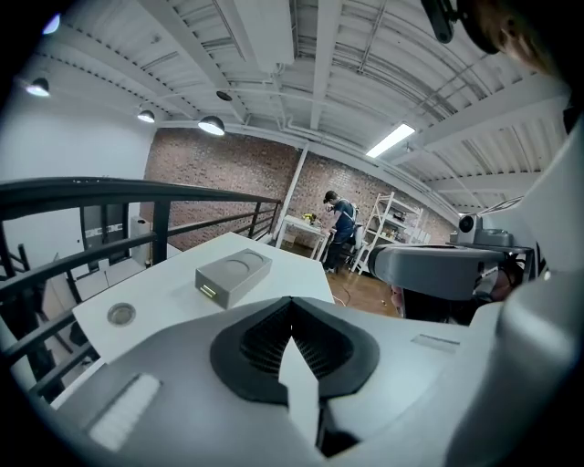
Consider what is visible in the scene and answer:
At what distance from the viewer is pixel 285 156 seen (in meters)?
3.05

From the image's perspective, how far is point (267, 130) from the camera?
281.0 centimetres

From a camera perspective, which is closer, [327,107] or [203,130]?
[327,107]

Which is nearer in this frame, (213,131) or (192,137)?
(213,131)

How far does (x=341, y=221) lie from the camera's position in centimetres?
209.6

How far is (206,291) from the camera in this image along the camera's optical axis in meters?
0.30

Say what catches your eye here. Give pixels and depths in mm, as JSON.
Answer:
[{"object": "box", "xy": [233, 275], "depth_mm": 339}]

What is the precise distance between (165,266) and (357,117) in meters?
3.11

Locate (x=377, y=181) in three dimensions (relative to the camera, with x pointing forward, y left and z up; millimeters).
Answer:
(2939, -2107, 1214)

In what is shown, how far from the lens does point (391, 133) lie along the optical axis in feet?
4.29

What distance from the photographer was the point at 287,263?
682mm

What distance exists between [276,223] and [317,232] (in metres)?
1.48

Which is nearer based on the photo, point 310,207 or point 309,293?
point 309,293

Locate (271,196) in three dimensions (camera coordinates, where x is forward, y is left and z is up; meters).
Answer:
(3.256, 0.460, 0.828)

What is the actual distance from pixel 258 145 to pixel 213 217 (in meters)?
2.21

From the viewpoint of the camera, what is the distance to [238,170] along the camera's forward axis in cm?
317.0

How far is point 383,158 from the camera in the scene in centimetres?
252.2

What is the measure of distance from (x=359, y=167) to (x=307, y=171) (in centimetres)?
121.6
